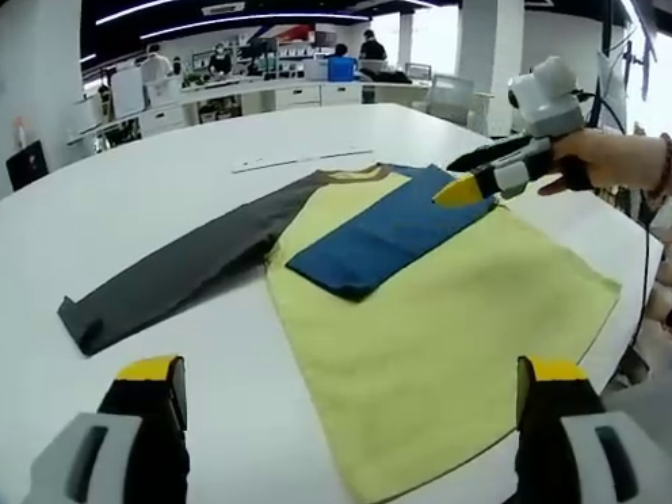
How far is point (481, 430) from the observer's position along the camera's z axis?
14.7 cm

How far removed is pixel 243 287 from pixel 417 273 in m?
0.171

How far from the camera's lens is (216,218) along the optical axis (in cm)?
35.7

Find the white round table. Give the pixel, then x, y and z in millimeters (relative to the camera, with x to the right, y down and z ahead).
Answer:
(172, 193), at (-286, -99, 433)

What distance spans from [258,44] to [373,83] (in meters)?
3.995

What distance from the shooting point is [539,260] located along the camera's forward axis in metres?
0.283

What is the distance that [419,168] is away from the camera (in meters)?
0.489

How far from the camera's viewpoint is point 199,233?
33.0 centimetres

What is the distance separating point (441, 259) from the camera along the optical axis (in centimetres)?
29.1

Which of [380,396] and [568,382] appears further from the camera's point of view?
[380,396]

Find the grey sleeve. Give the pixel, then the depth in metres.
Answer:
(172, 277), 0.267 metres

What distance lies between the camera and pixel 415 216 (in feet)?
1.158

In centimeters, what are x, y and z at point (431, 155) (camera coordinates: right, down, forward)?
(20.5, -20.8, 56.7)

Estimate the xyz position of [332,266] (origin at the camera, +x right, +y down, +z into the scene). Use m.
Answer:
(-0.003, 0.014, 0.280)

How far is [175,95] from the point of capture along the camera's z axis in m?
1.788

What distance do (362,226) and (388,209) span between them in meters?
0.057

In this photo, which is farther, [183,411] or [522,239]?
[522,239]

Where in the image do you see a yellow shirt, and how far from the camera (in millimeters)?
(443, 328), 220 millimeters

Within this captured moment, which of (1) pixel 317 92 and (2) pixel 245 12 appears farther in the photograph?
(2) pixel 245 12

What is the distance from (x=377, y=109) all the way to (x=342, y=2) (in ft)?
21.691
